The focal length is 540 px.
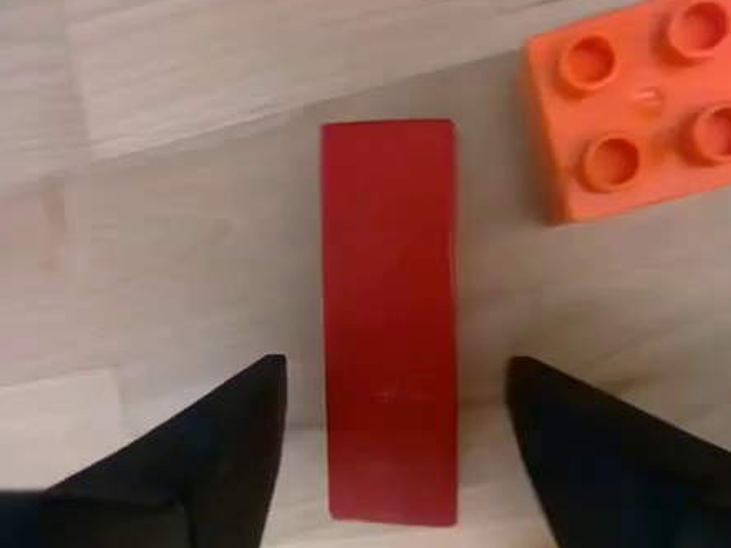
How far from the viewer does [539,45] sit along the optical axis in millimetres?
86

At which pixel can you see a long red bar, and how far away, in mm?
(390, 313), 90 mm

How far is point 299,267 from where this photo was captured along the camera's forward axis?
11.7 cm

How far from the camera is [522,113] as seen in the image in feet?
0.350

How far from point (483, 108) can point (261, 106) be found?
0.047 meters

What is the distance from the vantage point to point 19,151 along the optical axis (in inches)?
5.10

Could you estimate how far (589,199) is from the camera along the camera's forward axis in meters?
0.087

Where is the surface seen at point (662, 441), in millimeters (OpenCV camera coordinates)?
(37, 21, 67)

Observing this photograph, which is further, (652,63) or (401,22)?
(401,22)

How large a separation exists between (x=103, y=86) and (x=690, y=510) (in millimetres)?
136

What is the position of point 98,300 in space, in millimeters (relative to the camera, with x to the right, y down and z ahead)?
(-64, 6, 127)

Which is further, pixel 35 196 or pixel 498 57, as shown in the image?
pixel 35 196

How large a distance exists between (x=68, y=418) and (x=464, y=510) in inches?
3.83

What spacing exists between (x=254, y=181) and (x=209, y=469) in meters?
0.072

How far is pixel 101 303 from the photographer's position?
0.417ft

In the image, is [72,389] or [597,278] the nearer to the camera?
[597,278]

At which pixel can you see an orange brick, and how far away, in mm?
(647, 96), 83 mm

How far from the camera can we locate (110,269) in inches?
4.97

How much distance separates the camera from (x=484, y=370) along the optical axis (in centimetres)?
11.1
